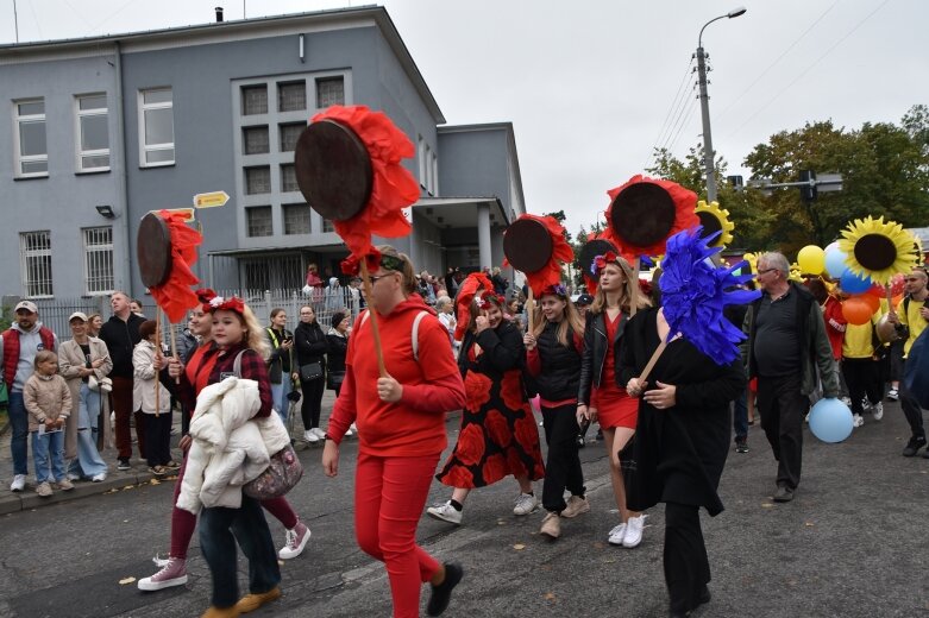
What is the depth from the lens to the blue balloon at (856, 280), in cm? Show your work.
Edges: (840, 276), (869, 290)
Actual span parallel to the image plane ~ 38.6 cm
Apparent span = sqrt((869 - 840)**2 + (290 - 276)**2) = 32 px
Focal length ~ 750 px
Distance from the camera = focal length * actual span / apparent span = 750 * 38.6 / 32 = 904.7 cm
